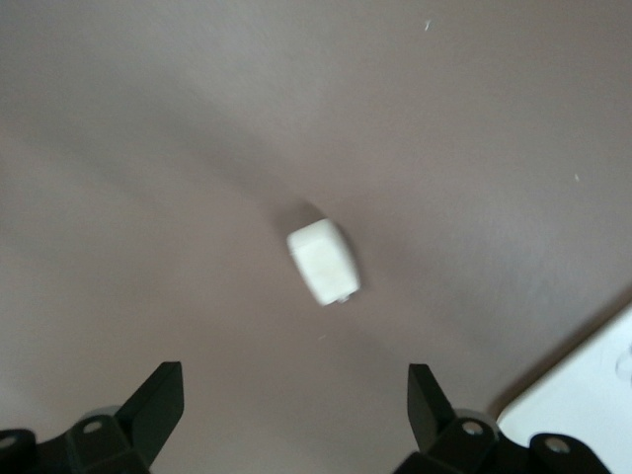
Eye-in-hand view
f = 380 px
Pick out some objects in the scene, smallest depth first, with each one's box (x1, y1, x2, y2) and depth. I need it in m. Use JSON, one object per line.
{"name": "small white block", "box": [287, 219, 359, 306], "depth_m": 0.283}
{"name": "white board", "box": [499, 307, 632, 474], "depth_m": 0.338}

